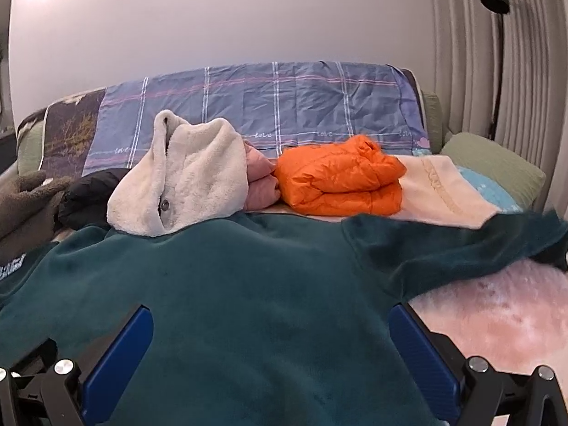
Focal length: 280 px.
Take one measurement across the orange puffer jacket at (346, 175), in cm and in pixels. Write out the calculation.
Real span ≈ 23.4 cm
Edges: (275, 176), (402, 175)
Span in the image = √((402 − 275)² + (176 − 175)²) = 127 px
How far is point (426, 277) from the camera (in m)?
0.269
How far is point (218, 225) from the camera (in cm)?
38.6
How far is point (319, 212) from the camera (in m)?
0.467
